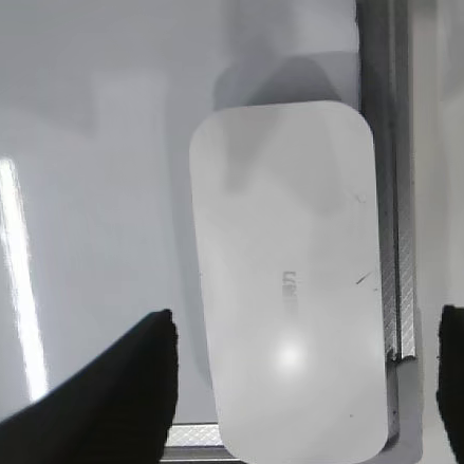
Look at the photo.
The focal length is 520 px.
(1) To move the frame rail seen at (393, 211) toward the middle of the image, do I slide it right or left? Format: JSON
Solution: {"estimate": "left"}
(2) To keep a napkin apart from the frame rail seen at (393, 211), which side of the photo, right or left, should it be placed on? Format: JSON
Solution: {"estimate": "left"}
